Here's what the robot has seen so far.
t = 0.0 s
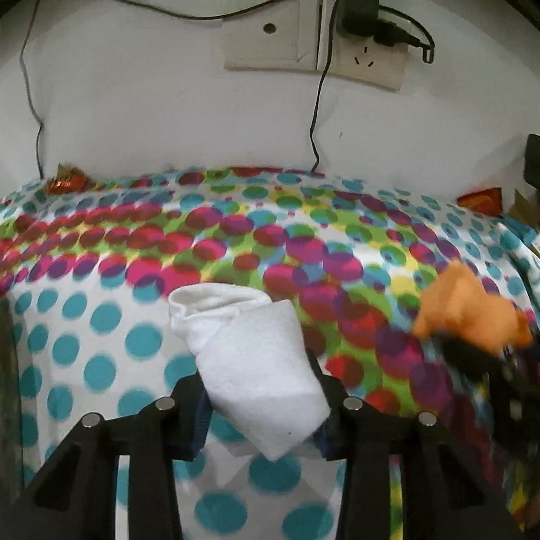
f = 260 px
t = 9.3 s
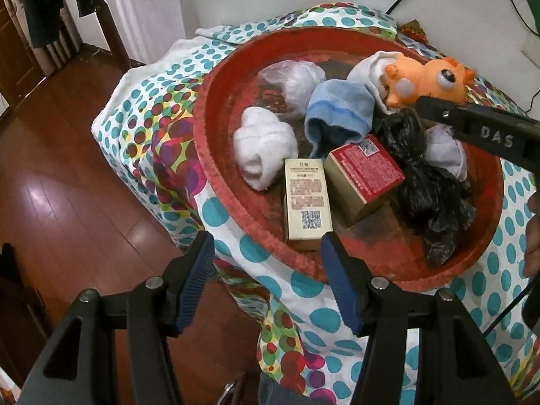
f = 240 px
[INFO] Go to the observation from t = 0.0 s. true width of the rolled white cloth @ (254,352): 42 millimeters
